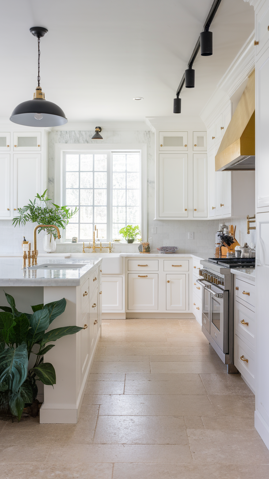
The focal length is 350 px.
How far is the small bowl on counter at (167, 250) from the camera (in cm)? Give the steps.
Edges: (156, 249), (178, 249)
Real size ≈ 30.8 cm
Apparent size = 178 − 156 = 22 px
Depth = focal length × real size ÷ apparent size = 350 × 30.8 ÷ 22 = 490.0 cm
